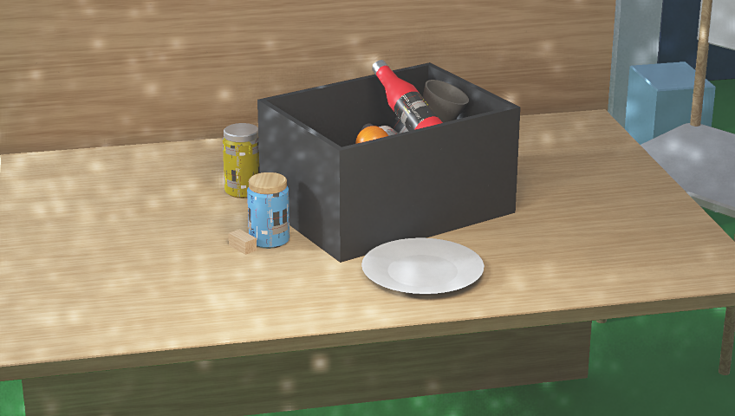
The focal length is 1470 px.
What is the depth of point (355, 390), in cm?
356.2
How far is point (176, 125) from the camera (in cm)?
318.4
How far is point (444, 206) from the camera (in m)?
2.75
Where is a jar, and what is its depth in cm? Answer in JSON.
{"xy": [240, 158], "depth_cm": 287.3}
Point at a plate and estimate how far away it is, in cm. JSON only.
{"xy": [422, 265], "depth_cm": 264.3}
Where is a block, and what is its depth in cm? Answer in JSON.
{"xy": [242, 242], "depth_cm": 268.7}
